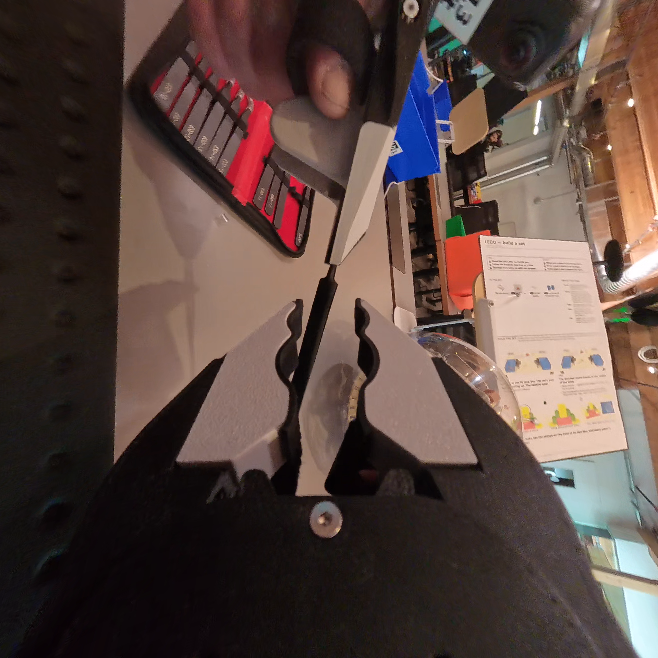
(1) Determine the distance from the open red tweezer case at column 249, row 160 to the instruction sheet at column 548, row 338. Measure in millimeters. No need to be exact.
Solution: 613 mm
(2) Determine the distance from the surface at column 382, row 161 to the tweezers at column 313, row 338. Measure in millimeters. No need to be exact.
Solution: 92 mm
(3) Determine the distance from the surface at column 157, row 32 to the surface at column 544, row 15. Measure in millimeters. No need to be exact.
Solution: 253 mm
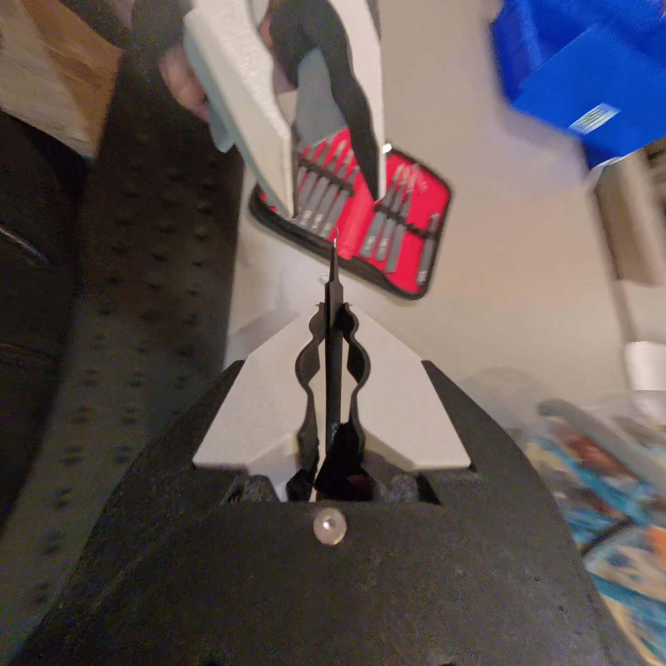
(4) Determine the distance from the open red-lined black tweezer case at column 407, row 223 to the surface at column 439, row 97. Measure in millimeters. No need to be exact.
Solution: 230 mm
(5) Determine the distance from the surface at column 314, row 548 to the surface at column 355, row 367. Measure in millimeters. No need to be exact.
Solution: 64 mm
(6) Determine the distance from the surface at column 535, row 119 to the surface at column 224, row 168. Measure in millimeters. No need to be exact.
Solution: 514 mm
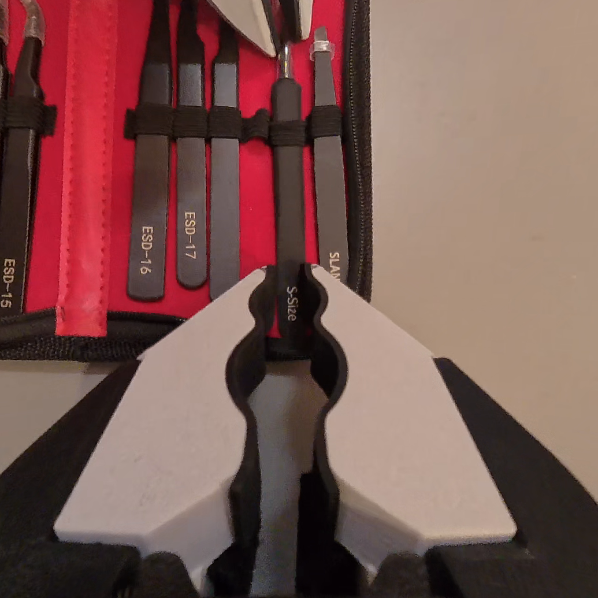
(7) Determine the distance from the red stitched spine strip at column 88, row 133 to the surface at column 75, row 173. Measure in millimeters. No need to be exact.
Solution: 14 mm
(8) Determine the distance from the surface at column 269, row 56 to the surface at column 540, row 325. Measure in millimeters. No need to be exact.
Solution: 132 mm
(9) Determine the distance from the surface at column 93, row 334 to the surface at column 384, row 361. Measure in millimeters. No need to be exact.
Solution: 98 mm
